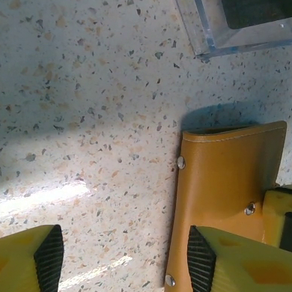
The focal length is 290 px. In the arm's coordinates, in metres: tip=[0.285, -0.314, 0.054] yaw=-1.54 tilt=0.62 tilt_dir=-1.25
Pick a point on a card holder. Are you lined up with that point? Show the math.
Card holder: pixel (226, 201)
Where the gripper would land if lowered straight down: (71, 188)
Offset right in the picture ≈ 0.083 m
Offset up in the picture ≈ -0.025 m
Picture right, in the arm's axes = (cos(yaw), sin(yaw)) = (cos(-1.54), sin(-1.54)) = (0.031, -1.000)
Picture up, in the arm's axes = (-sin(yaw), cos(yaw)) = (1.000, 0.031)
Move = offset right * picture right + offset up * picture up = 0.083 * (0.031, -1.000) + (-0.025) * (1.000, 0.031) = (-0.022, -0.084) m
Goal = tip + move = (0.285, -0.314) + (-0.022, -0.084) = (0.263, -0.398) m
Length of the move = sqrt((-0.022)^2 + (-0.084)^2) = 0.087 m
Lined up (within 0.02 m)? 0.087 >= 0.02, so no
